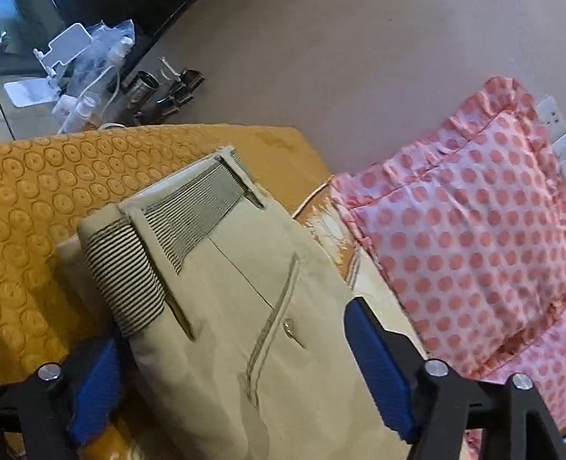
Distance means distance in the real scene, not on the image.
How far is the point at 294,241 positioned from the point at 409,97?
47.6 cm

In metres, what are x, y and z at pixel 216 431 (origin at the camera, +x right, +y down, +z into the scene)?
(-0.022, 0.073, 0.100)

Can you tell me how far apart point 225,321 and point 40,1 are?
37.56 inches

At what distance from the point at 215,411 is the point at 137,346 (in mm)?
37

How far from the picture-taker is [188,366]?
10.4cm

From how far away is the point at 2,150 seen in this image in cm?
10.0

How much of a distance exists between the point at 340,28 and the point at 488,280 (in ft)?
1.816

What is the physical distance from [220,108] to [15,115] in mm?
424

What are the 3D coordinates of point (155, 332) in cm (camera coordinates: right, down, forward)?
(-4.1, 3.4, 9.8)

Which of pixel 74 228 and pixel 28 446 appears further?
pixel 74 228

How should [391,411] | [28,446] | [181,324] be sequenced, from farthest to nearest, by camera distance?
[181,324]
[391,411]
[28,446]

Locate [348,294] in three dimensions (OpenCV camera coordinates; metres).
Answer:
(0.063, 0.061, 0.304)

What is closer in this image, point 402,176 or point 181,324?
point 181,324

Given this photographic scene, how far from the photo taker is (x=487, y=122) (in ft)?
1.693

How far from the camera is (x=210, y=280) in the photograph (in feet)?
0.511

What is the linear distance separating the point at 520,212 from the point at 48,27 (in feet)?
3.686

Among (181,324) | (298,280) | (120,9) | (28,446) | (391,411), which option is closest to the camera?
(28,446)

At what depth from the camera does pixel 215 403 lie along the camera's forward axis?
0.343 feet

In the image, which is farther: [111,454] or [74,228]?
[74,228]

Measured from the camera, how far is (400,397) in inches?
2.84

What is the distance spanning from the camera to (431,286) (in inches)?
19.94

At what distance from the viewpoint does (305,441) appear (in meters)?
0.142

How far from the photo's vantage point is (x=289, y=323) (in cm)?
19.2
